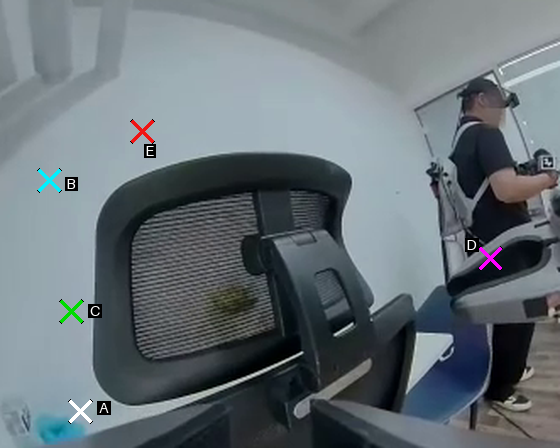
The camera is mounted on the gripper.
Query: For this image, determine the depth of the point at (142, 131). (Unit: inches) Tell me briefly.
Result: Somewhere near 33.1 inches.
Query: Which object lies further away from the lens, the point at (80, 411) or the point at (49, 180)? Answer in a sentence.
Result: That's the point at (49, 180).
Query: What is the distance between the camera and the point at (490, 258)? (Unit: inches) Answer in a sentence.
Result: I'd say 8.1 inches.
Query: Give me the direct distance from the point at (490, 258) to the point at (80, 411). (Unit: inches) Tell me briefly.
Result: About 39.1 inches, straight-line.
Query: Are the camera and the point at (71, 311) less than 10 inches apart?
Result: No.
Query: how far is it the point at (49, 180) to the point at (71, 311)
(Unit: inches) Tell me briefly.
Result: About 16.4 inches.
